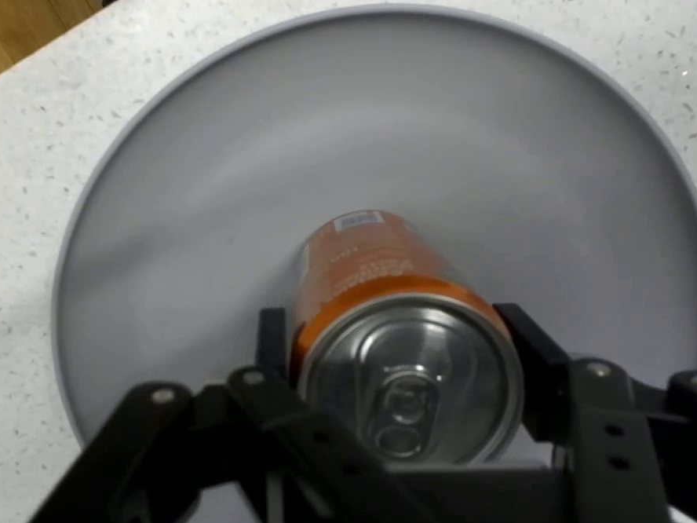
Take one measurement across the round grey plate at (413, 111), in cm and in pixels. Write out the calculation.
Real size ~ 23.6 cm
Opposite edges: (67, 239), (687, 177)
Size in pixels = sqrt((687 - 67)**2 + (239 - 177)**2) = 623 px
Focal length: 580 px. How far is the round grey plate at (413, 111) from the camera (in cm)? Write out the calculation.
Depth = focal length * real size / size in pixels = 580 * 23.6 / 623 = 22.0 cm
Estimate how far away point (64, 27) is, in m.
1.01
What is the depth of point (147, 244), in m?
0.23
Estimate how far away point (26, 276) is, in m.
0.24
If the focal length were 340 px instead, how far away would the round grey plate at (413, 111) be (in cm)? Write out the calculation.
Depth = focal length * real size / size in pixels = 340 * 23.6 / 623 = 12.9 cm
